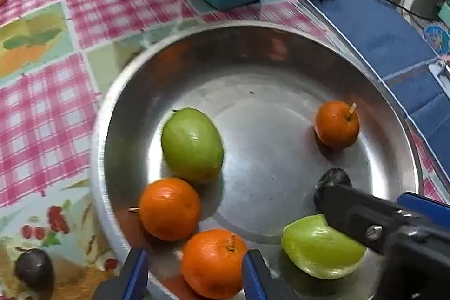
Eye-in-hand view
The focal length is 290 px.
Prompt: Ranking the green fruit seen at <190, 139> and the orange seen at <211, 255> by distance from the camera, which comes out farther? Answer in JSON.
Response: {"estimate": "green fruit"}

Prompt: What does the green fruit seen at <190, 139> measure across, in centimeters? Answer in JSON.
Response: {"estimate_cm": 3.5}

